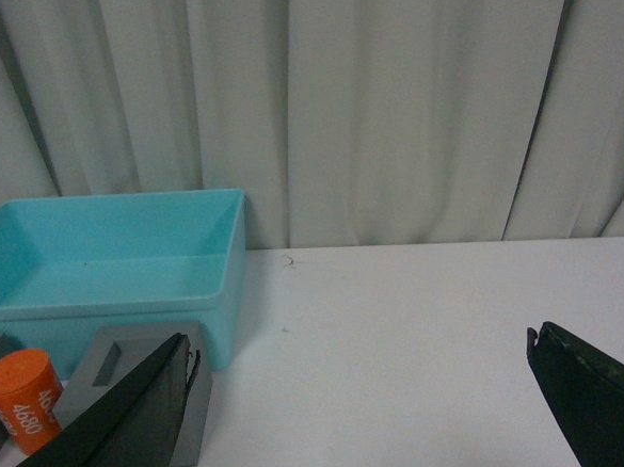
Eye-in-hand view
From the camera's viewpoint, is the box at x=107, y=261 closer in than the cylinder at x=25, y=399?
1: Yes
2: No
2

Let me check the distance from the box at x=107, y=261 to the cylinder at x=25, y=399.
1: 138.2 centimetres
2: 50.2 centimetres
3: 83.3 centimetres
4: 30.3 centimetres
4

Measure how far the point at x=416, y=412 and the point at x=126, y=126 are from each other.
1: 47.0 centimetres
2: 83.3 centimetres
1

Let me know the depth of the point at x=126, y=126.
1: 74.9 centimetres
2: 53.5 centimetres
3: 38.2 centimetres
2

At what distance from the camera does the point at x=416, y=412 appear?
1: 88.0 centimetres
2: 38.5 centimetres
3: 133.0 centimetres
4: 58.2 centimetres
2

